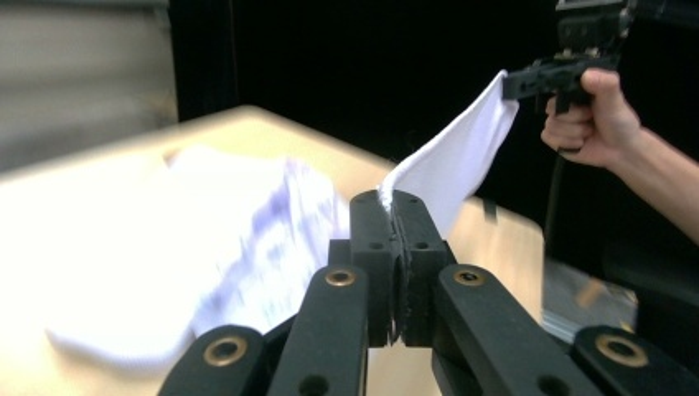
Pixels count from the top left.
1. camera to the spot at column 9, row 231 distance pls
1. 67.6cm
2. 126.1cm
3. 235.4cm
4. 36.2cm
4
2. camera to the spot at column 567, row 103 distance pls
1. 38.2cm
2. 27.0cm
1
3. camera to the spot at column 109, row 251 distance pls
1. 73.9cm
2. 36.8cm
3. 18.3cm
2
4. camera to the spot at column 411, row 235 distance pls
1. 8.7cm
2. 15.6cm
1
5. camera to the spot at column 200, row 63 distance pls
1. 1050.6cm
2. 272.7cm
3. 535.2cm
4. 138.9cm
4
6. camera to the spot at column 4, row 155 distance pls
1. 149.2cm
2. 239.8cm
1
